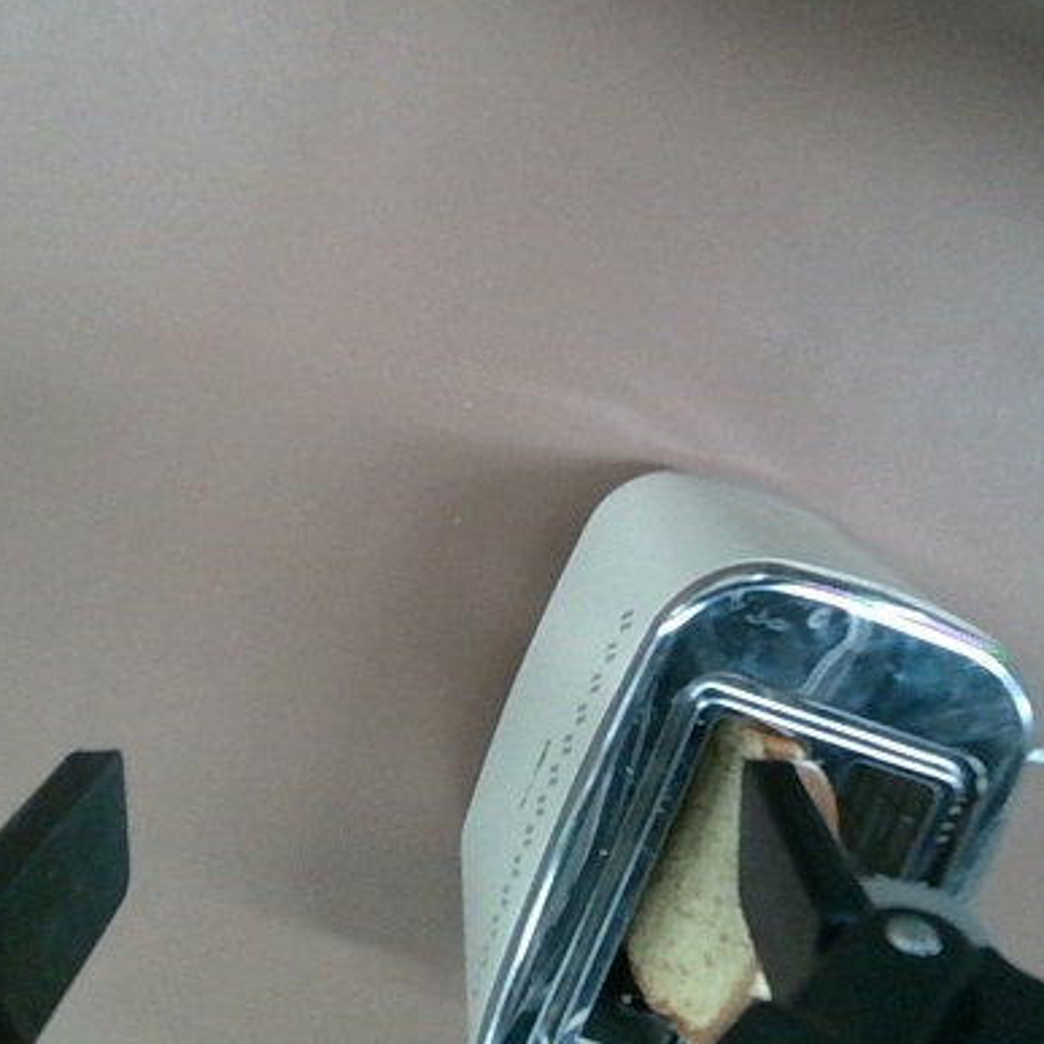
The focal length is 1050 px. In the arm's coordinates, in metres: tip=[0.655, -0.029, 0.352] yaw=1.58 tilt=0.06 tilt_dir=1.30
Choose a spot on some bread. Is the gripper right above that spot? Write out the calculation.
Bread: pixel (697, 915)
Going straight down, the gripper lands at: (440, 426)
Error right in the picture ≈ 0.085 m
Error up in the picture ≈ -0.143 m
Picture right, in the arm's axes = (cos(yaw), sin(yaw)) = (cos(1.58), sin(1.58)) = (-0.009, 1.000)
Picture up, in the arm's axes = (-sin(yaw), cos(yaw)) = (-1.000, -0.009)
Move = error right × picture right + error up × picture up = 0.085 × (-0.009, 1.000) + (-0.143) × (-1.000, -0.009) = (0.142, 0.086) m
Target = tip + move = (0.655, -0.029) + (0.142, 0.086) = (0.797, 0.057) m
Distance to move = √(0.142² + 0.086²) = 0.166 m
Lined up (within 0.02 m)? 0.166 ≥ 0.02, so no
